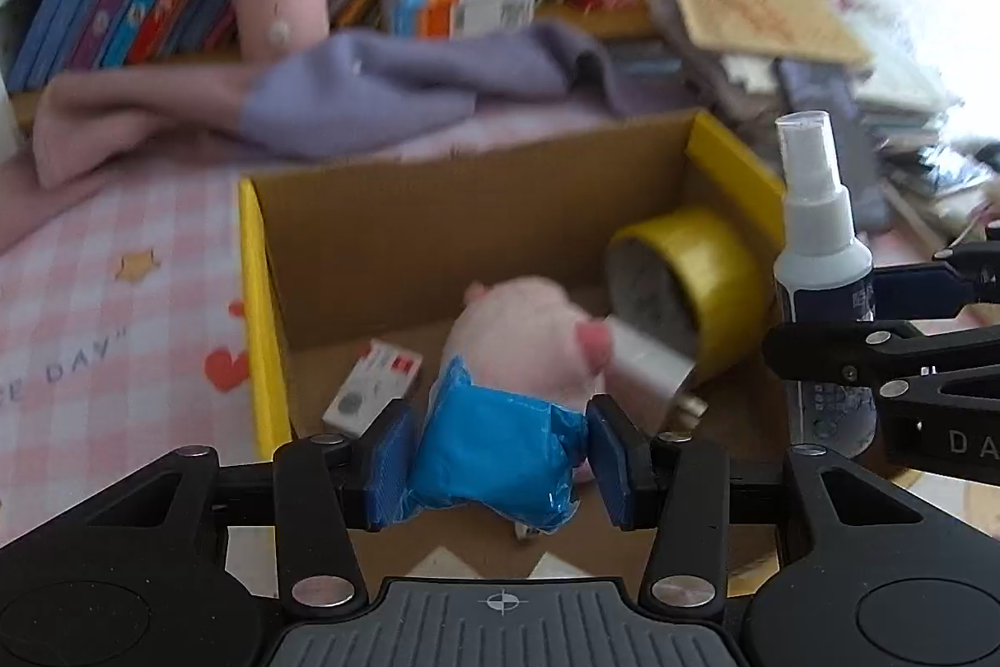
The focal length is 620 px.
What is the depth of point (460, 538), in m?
0.25
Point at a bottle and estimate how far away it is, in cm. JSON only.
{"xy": [822, 271], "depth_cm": 16.7}
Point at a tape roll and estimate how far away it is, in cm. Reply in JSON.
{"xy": [684, 279], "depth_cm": 28.0}
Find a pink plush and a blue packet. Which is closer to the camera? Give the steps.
Pink plush: at (520, 335), depth: about 24.9 cm
Blue packet: at (502, 450), depth: about 13.1 cm
Compare the depths: 13.1 < 24.9
Closer: blue packet
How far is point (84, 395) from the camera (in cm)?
28.9
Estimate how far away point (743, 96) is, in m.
0.48
